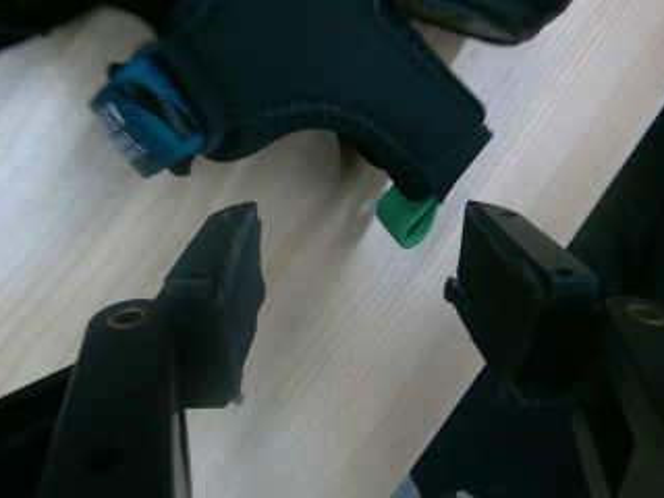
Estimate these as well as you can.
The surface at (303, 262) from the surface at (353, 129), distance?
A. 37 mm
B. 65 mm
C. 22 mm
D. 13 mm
B
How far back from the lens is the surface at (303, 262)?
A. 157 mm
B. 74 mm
A
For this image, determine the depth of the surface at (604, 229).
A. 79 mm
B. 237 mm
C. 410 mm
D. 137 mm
B
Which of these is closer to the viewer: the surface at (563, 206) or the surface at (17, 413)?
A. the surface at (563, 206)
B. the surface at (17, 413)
B
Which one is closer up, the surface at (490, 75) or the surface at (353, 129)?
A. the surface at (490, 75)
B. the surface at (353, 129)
B
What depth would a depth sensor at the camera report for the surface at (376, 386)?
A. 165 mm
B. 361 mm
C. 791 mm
A
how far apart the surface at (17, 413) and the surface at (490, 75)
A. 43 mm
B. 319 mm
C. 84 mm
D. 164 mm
D
